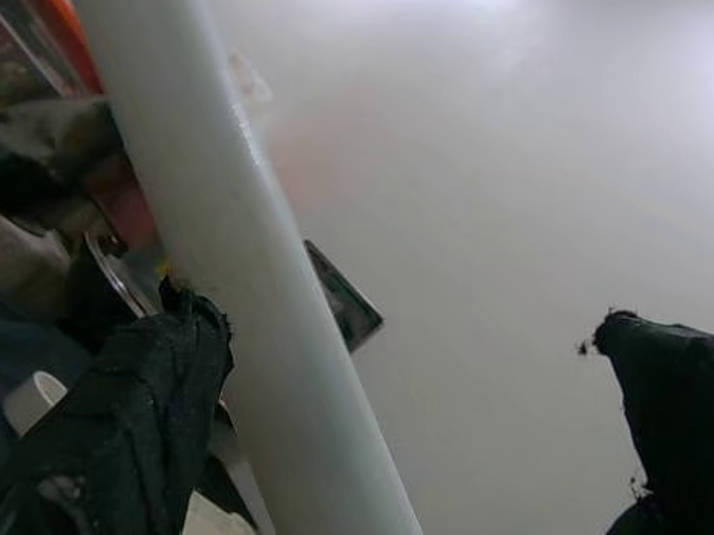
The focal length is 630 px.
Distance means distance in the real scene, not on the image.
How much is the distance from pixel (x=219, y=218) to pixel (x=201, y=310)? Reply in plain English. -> distance from pixel (x=219, y=218) to pixel (x=201, y=310) is roughly 0.021 m
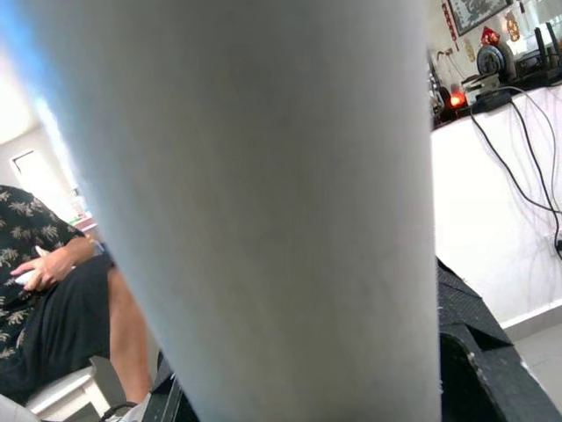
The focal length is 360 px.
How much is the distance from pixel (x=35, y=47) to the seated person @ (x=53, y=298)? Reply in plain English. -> distance from pixel (x=35, y=47) to the seated person @ (x=53, y=298) is roughly 1.122 m
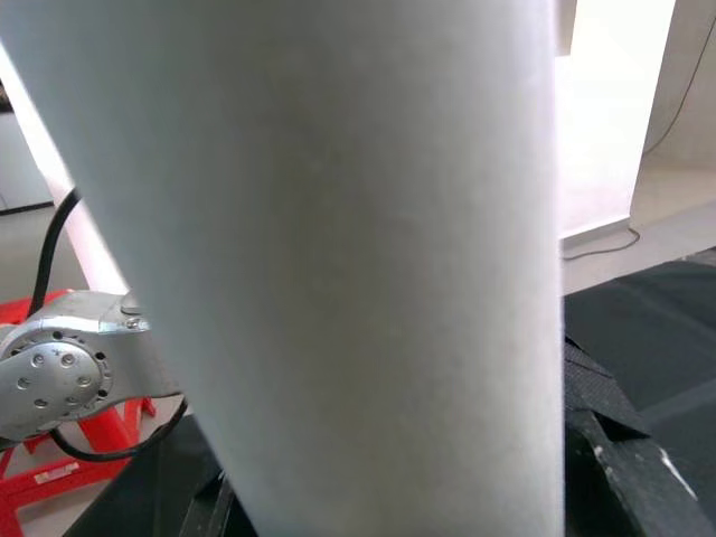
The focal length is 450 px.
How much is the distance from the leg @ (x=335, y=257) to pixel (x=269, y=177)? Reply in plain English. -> distance from the leg @ (x=335, y=257) to pixel (x=269, y=177) is roughly 0.010 m
